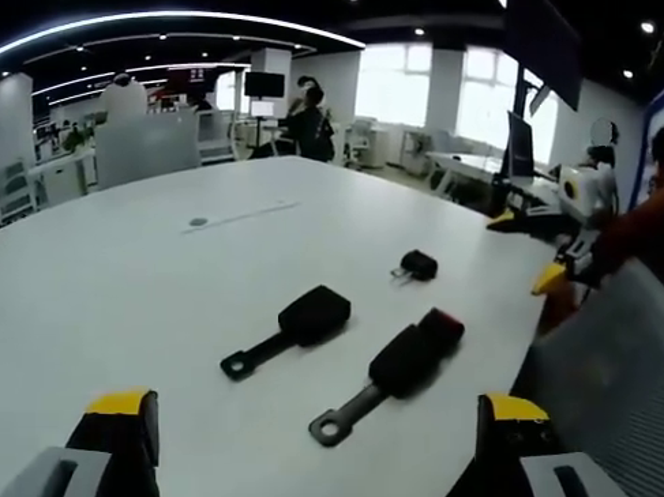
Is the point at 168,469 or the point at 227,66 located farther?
the point at 227,66

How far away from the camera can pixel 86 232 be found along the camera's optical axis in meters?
0.499

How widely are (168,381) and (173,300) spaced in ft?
0.458

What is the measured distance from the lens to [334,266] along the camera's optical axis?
0.461 m

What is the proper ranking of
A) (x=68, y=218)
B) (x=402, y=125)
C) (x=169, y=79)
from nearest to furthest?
(x=68, y=218)
(x=169, y=79)
(x=402, y=125)

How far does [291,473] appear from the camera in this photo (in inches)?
6.80

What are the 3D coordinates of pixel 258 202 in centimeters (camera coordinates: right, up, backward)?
(-18.8, 12.0, -71.8)

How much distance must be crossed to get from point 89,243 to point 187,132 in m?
0.794

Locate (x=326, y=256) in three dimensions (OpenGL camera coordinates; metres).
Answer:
(-0.009, -0.014, -0.487)

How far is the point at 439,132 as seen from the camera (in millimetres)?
2670

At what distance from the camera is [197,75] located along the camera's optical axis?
9.810 ft

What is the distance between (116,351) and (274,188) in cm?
66.3

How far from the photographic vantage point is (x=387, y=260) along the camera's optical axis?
49.4 centimetres

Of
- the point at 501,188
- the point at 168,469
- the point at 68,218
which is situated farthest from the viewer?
the point at 501,188

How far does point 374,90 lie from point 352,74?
722mm

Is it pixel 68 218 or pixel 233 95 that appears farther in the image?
pixel 233 95

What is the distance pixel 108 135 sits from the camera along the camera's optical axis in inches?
33.04

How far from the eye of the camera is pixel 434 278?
1.482 ft

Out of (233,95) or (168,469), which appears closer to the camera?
(168,469)

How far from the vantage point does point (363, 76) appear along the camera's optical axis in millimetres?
5510

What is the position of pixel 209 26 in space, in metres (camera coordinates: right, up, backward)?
(-2.393, 4.580, -4.191)

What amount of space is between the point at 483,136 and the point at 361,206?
15.166 feet

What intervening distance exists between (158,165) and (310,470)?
120.4 centimetres
